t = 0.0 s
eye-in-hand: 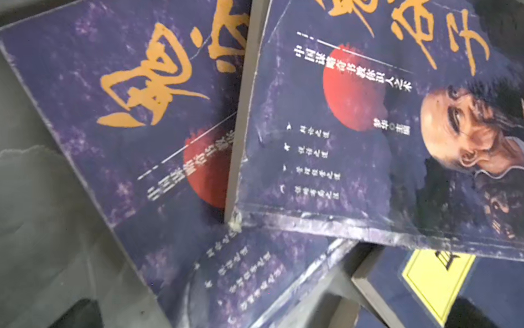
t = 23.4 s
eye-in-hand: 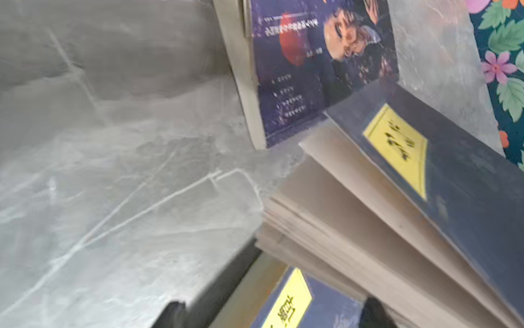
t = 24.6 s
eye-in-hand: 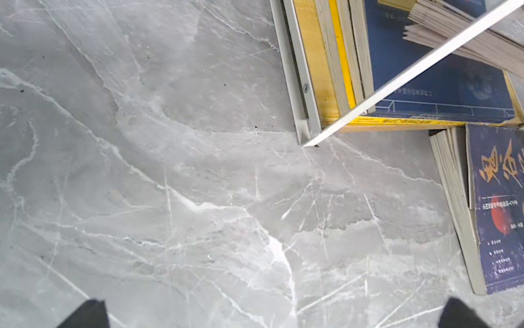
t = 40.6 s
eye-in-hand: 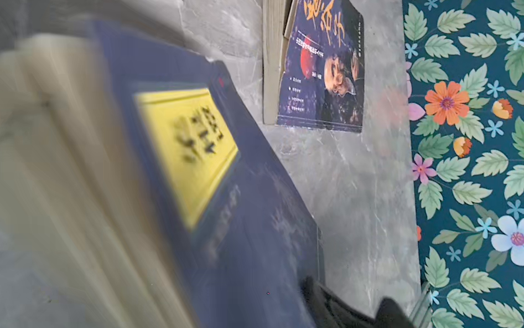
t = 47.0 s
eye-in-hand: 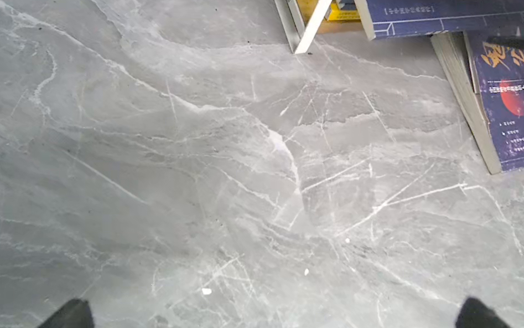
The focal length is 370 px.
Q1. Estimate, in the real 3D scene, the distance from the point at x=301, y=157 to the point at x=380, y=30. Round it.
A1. 4 in

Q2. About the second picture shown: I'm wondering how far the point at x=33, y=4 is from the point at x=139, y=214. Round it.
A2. 4 in

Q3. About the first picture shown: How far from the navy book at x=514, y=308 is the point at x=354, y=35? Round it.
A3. 6 in

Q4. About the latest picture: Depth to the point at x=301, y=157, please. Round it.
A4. 12 in

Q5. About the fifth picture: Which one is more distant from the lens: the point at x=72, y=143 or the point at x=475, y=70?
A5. The point at x=475, y=70

